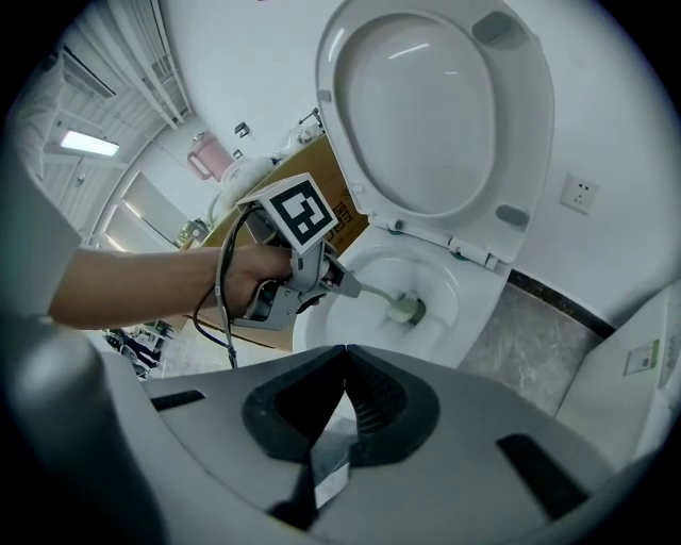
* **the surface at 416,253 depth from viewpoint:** 34.5 cm
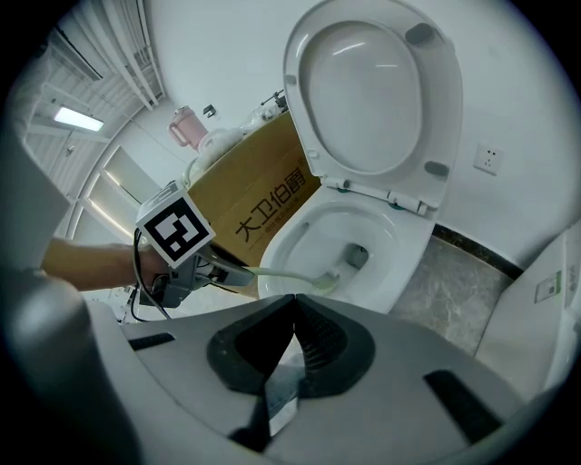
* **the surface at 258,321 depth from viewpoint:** 6.5 cm
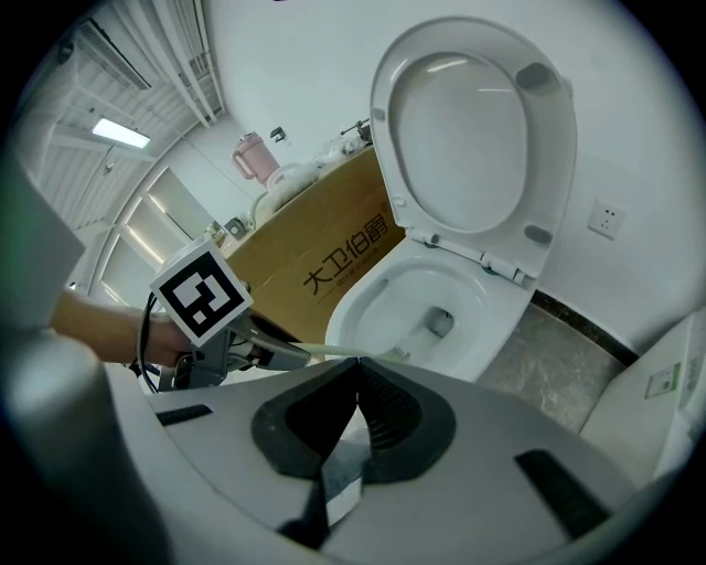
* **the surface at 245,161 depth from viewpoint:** 41.1 cm
